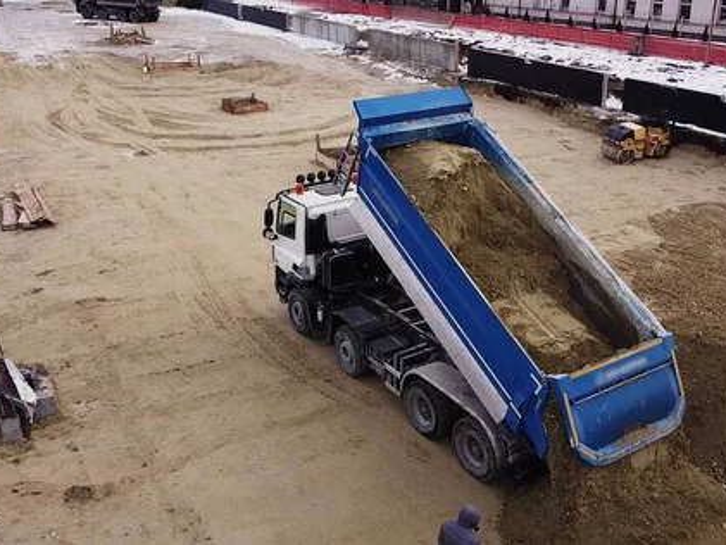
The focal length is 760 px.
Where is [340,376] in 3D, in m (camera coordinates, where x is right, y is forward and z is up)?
(-0.32, 11.00, -1.51)

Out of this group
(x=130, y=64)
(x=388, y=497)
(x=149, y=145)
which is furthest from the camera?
(x=130, y=64)

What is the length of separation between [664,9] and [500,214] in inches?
1263

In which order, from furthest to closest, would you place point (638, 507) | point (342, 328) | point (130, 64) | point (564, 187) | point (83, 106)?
point (130, 64) → point (83, 106) → point (564, 187) → point (342, 328) → point (638, 507)

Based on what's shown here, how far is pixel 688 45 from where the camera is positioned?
3004 centimetres

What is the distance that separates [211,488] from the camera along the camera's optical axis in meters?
8.81

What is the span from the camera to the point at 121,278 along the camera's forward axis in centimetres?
1452

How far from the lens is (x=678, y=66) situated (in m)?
29.5

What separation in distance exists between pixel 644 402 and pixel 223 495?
15.5ft

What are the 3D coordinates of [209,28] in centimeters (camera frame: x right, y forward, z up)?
(-977, 4868, 1555)

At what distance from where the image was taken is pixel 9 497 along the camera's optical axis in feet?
28.5

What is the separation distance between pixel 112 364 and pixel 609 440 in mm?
7455

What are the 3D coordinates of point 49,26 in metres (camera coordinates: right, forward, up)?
(-19.38, 47.46, 15.18)

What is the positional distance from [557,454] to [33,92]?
93.7 ft

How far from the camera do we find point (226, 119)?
86.2 ft

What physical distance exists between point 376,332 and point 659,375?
3.90 meters

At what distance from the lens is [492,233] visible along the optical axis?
9.47m

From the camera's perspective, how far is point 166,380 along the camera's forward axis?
1111cm

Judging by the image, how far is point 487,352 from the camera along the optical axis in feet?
25.8

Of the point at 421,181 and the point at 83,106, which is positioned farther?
the point at 83,106

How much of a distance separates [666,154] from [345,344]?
1445 cm

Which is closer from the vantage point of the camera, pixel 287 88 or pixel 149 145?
pixel 149 145
